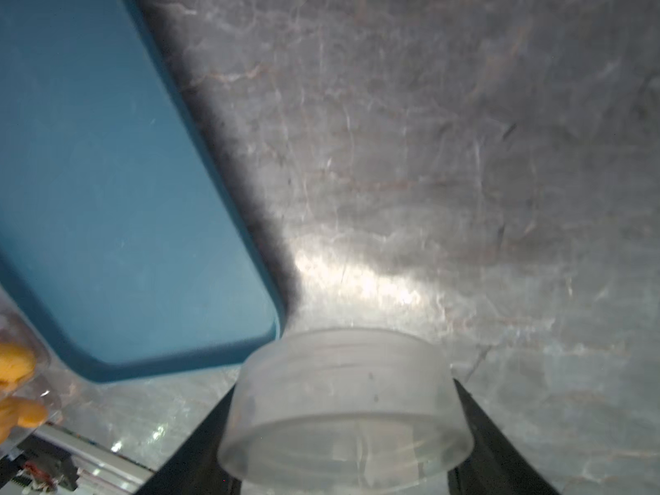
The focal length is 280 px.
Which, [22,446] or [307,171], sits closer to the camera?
[307,171]

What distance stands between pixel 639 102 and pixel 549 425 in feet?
0.472

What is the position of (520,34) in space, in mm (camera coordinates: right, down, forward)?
(63, -66, 87)

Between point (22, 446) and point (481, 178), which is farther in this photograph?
point (22, 446)

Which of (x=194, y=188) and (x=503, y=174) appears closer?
(x=503, y=174)

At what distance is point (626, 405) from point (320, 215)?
0.166 m

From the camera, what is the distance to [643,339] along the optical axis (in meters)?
0.112

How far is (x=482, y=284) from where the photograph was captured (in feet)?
0.405

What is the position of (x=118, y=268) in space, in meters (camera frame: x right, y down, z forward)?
(-0.138, 0.012, 0.189)

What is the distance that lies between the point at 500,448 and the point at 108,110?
0.665 ft

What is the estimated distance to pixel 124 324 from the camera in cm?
21.2

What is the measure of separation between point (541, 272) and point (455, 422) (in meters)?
0.082

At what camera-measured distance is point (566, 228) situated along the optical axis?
0.105m

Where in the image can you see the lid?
(348, 408)

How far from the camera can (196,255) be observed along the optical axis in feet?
0.537

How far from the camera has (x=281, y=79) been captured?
11.5cm

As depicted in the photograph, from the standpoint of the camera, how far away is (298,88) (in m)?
0.114

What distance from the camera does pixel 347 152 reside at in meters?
0.118
